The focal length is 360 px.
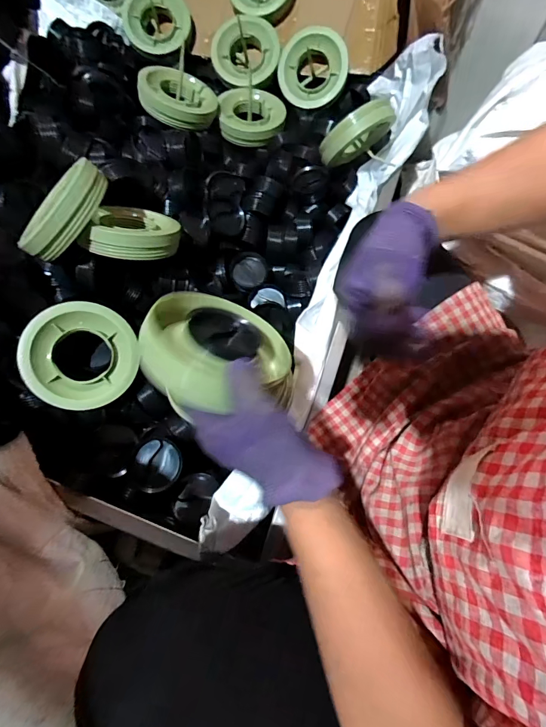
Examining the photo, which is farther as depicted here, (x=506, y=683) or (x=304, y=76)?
(x=304, y=76)

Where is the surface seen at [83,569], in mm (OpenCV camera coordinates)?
(-210, 229, 399)

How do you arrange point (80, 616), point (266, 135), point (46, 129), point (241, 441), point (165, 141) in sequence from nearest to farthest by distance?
point (241, 441), point (80, 616), point (46, 129), point (165, 141), point (266, 135)

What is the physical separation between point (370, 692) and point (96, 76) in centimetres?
83.0

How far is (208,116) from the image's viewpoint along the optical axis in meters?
0.627

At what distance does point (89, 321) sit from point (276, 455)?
1.090 feet

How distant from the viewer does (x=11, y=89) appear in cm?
48.6

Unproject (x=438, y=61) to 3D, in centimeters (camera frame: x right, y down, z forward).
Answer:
(27.3, -50.0, 59.4)

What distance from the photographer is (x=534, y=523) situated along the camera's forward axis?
0.529 feet

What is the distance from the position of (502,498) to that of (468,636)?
0.082m

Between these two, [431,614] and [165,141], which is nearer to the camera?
[431,614]

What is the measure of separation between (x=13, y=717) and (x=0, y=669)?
35 millimetres

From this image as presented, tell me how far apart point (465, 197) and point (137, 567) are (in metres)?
0.667

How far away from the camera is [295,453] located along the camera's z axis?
0.257 m

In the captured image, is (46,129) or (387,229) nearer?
(387,229)

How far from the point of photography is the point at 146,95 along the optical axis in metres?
0.596

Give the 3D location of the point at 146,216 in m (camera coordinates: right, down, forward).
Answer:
(-0.181, -0.211, 0.514)

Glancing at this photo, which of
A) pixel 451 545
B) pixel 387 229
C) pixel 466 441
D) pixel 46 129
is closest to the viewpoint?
pixel 451 545

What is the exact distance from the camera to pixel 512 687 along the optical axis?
0.544 ft

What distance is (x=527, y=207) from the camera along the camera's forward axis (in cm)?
29.0

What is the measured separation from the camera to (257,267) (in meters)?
0.645

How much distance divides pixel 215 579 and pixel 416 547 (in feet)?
0.645

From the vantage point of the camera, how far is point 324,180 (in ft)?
2.193
